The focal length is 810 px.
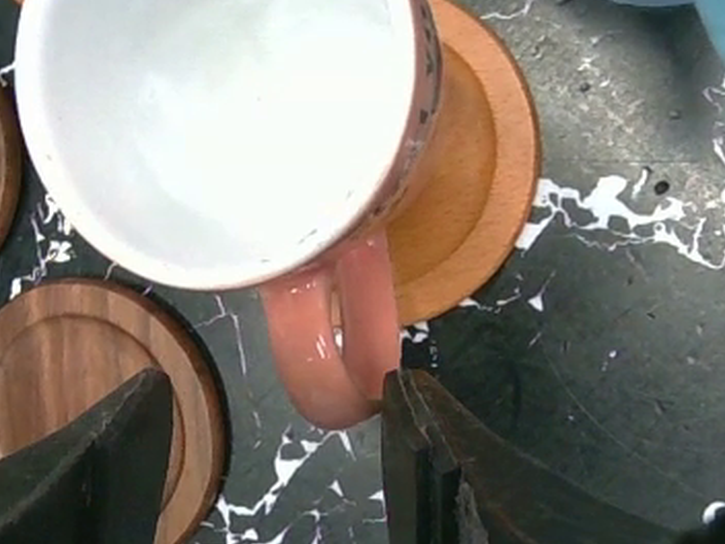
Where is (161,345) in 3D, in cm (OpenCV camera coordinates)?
(-5.7, 2.1, 22.6)

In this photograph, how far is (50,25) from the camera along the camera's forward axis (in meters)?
0.134

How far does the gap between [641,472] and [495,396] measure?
0.131 feet

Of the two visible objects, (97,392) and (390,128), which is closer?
(390,128)

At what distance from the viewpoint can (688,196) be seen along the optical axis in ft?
0.643

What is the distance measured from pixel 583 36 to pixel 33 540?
0.568ft

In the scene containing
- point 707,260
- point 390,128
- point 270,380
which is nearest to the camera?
point 390,128

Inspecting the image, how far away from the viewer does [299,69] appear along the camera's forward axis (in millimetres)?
148

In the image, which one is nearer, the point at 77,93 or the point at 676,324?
the point at 77,93

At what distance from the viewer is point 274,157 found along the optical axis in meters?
0.149

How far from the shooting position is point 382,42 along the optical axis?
14.0 cm

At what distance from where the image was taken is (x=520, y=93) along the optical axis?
19.7 cm

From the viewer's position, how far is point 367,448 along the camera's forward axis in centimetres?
22.1

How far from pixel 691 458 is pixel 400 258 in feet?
0.282

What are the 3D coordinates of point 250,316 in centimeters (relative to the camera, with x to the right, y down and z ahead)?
(-3.2, 1.3, 22.7)

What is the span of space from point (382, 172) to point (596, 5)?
0.107m

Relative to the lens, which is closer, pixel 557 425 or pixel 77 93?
pixel 77 93

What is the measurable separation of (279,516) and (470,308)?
0.082m

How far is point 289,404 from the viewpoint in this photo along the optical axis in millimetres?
226

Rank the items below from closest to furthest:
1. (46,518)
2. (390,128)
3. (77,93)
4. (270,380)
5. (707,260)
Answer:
1. (46,518)
2. (390,128)
3. (77,93)
4. (707,260)
5. (270,380)

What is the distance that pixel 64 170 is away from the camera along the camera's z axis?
5.31 inches

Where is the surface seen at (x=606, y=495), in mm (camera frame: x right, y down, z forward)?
(61, 56, 206)

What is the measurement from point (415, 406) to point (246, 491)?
128 mm
